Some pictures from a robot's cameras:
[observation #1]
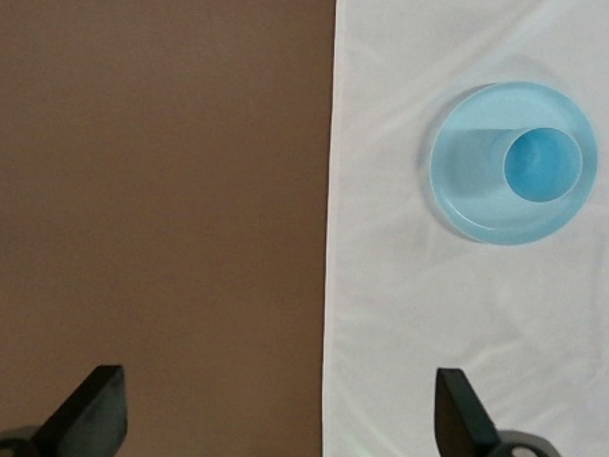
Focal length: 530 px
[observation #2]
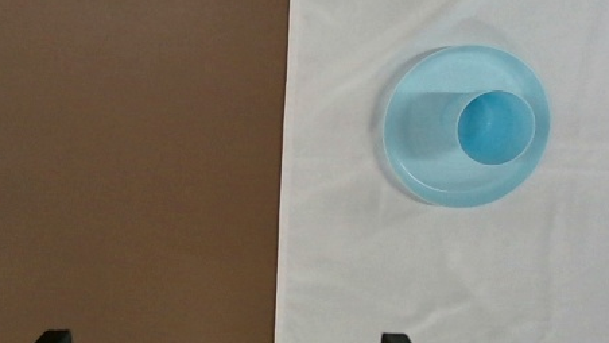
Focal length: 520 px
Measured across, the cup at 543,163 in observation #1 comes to 7.9cm.
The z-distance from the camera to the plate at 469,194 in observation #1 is 60.4cm.
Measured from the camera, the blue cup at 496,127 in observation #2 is 57.1cm away.
